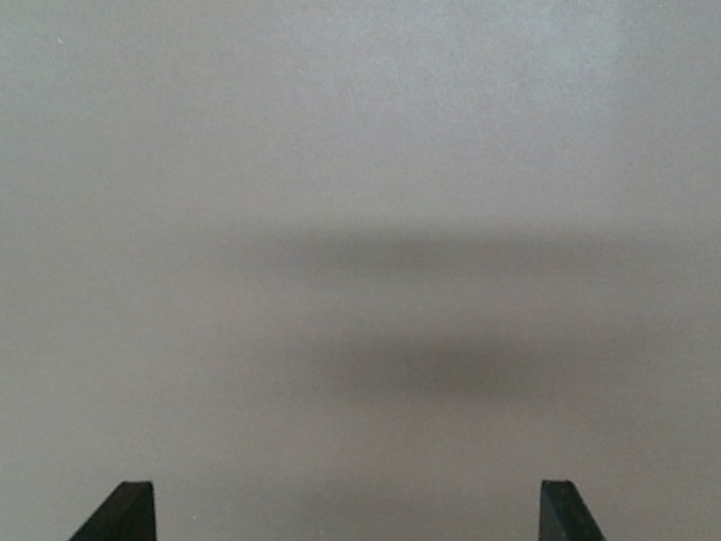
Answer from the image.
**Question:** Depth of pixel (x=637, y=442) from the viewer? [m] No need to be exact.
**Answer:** The depth is 0.45m.

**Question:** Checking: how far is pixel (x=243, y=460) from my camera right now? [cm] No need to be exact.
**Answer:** About 51cm.

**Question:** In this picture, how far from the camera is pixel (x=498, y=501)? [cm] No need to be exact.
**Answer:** It's roughly 48cm from the lens.

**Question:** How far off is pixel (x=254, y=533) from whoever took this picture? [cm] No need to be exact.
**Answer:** Roughly 52cm.

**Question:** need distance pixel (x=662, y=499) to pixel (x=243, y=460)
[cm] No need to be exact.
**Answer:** Straight line: 31cm.

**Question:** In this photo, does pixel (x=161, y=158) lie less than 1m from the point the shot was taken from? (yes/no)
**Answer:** yes

